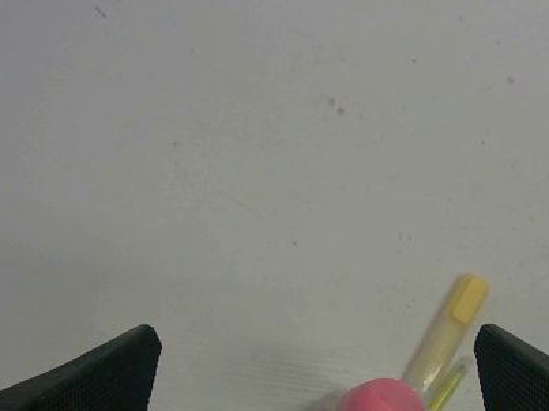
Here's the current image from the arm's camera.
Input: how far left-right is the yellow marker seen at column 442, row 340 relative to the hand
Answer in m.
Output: 0.087 meters to the right
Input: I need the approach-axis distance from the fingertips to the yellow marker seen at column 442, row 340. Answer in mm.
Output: 151 millimeters
